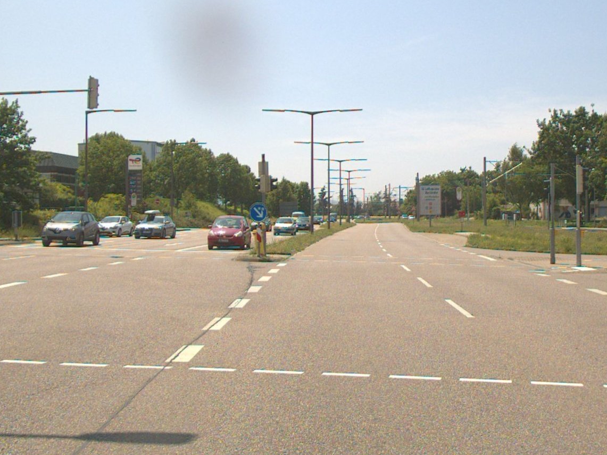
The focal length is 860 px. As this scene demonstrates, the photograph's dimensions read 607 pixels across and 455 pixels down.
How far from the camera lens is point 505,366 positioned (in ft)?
29.1

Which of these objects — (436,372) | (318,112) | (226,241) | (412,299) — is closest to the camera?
(436,372)

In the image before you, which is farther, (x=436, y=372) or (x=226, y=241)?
(x=226, y=241)

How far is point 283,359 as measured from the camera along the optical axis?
9381 millimetres

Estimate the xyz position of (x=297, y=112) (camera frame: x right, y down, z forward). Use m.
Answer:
(-0.44, -8.10, 63.48)

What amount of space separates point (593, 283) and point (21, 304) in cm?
1305

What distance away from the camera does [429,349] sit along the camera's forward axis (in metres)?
10.1

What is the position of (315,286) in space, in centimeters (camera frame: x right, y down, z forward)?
(27, 126, 1921)

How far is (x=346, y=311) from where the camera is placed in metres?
14.2

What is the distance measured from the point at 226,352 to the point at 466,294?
8.63 meters

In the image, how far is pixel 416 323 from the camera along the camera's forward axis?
490 inches

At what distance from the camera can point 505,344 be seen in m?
10.5

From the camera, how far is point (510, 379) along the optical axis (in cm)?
809

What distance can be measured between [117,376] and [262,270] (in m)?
16.3

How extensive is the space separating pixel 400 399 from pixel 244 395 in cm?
136

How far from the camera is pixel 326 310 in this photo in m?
14.4

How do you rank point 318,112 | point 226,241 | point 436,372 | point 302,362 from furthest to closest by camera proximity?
point 318,112 > point 226,241 > point 302,362 > point 436,372

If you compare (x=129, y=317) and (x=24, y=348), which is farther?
(x=129, y=317)

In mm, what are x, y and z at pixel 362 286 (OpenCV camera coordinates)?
(1339, 1262, 19402)

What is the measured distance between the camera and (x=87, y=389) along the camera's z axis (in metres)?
7.80

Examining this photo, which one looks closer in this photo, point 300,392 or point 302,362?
point 300,392

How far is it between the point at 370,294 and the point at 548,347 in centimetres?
754

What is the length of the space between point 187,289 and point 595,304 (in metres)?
8.27
